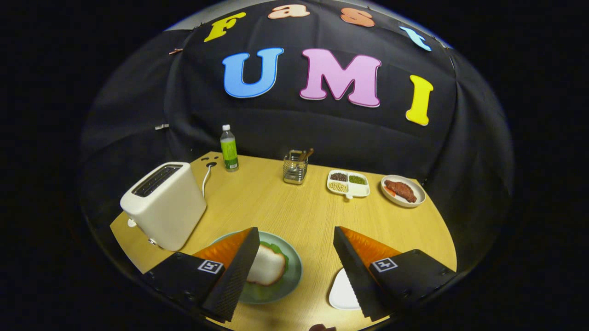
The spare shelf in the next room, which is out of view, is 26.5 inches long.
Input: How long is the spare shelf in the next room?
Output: 26.5 inches
Input: Can you tell me which is farther away, the green plate located at (x=293, y=271) or the wooden table located at (x=276, y=202)?
Output: The wooden table.
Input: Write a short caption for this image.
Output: Gripper above a breakfast-style table setup
Input: Can you see whether the surface at (x=359, y=236) or the green-labelled bottle located at (x=229, y=149) is farther from the camera?
Output: The green-labelled bottle located at (x=229, y=149).
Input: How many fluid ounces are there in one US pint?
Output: There are 16 US fluid ounces in one US pint.
Input: which one closer to camera, the surface at (x=239, y=226) or the surface at (x=395, y=184)?
Output: The surface at (x=239, y=226).
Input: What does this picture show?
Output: A fisheye view past two gripper fingers shows a wooden table with a white toaster, a bottle and several dishes of food, in front of a dark cloth with colourful letters on it.
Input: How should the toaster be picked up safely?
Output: Make sure it is unplugged and cool, then lift it by its sides with both hands.
